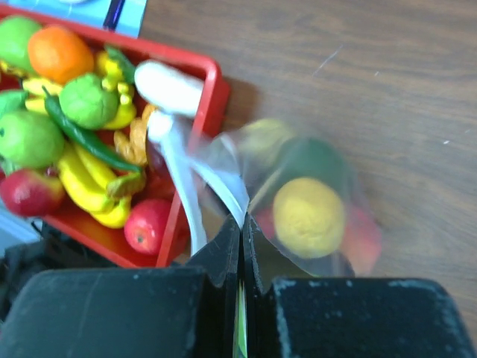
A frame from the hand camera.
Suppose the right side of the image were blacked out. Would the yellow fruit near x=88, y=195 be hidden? No.
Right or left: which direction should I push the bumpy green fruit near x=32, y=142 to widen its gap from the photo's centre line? Left.
